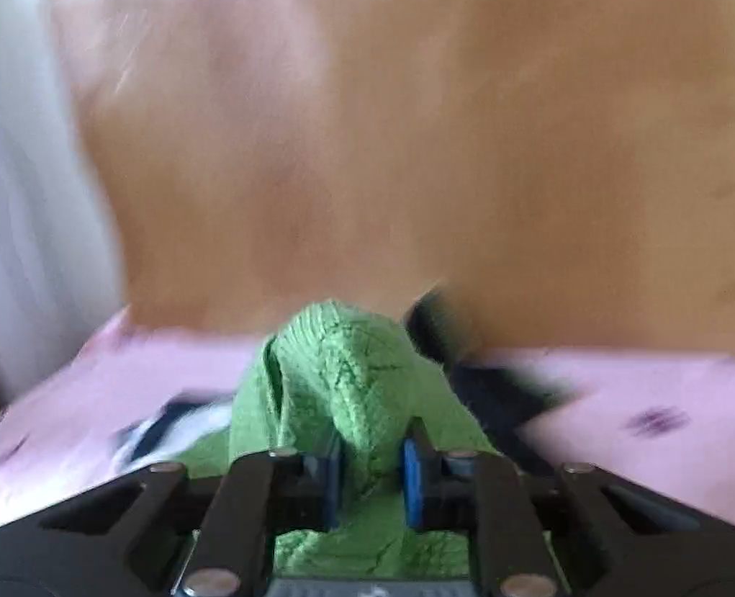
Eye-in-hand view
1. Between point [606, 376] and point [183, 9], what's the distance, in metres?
About 0.500 m.
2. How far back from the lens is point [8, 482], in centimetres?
About 39.0 cm.
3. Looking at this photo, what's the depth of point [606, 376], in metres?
About 0.393 m.
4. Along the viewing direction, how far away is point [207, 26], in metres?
About 0.442 m.
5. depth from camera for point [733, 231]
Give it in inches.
About 13.0 in.
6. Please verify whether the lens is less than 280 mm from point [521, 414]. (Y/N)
N.
